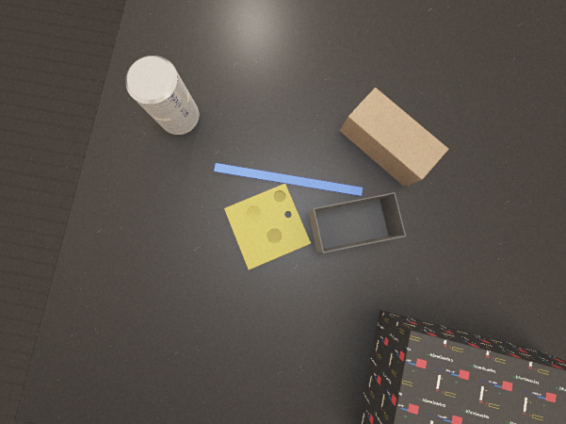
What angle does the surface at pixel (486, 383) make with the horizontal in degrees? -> 0°
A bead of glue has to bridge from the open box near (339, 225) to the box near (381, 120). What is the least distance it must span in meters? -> 0.040 m
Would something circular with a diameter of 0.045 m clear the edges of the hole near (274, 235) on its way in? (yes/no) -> no
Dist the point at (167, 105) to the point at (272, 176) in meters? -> 0.186 m
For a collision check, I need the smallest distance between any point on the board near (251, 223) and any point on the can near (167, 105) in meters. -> 0.140 m
